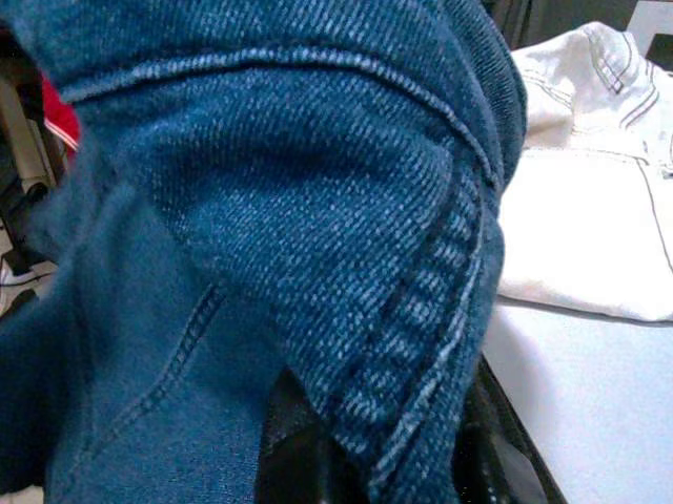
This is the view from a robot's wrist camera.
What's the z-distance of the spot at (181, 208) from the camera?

Roughly 6.5 cm.

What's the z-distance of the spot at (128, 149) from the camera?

Roughly 6.4 cm.

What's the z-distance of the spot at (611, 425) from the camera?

Roughly 16.4 cm.

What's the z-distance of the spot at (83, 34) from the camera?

Roughly 6.2 cm.

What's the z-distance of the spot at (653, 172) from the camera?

Roughly 26.8 cm.

